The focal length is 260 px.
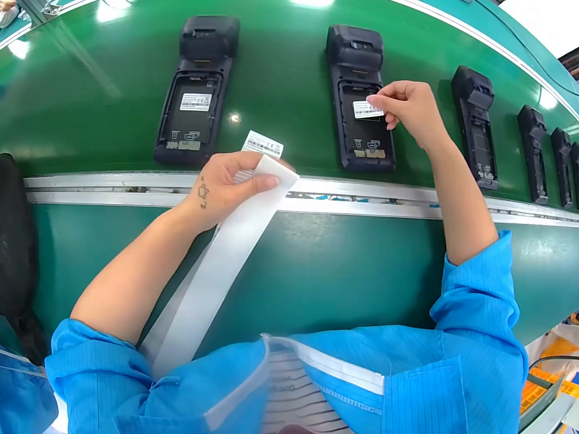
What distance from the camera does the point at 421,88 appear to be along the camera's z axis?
0.261m

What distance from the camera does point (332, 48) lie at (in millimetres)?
307

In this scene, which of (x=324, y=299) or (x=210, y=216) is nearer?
(x=210, y=216)

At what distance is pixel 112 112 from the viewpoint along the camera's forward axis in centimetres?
81.4

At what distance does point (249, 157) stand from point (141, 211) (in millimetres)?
258

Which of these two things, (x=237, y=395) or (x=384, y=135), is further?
(x=384, y=135)

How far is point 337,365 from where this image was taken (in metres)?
0.193

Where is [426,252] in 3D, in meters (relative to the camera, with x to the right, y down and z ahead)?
(0.194, 0.050, 0.329)

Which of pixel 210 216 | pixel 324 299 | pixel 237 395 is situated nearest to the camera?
pixel 237 395

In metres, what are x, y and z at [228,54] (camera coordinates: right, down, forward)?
(-0.082, -0.221, 0.296)

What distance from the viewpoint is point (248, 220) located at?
27.0 cm

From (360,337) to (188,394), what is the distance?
0.607ft

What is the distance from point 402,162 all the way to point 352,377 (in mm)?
327

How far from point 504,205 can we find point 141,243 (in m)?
0.593

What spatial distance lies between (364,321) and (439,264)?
139 millimetres

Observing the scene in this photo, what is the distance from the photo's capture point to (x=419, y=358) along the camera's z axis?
189 mm

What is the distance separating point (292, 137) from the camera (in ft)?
1.075

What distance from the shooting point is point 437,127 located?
263mm

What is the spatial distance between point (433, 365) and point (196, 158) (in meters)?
0.322

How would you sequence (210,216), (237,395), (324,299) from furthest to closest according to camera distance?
(324,299) > (210,216) > (237,395)

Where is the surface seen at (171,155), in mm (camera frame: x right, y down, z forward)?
(-144, -75, 288)

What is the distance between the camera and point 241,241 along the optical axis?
0.274 meters
